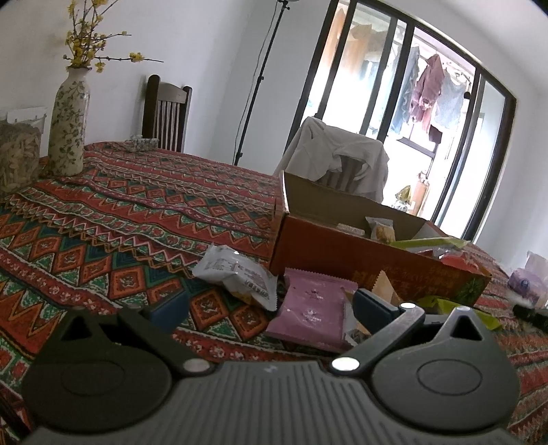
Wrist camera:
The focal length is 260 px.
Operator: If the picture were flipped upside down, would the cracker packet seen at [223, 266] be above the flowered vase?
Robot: Yes
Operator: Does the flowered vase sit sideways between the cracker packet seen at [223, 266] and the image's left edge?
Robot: Yes
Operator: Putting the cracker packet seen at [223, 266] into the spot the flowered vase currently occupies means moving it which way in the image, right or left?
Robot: Left
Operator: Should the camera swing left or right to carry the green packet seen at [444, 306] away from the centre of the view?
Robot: Left
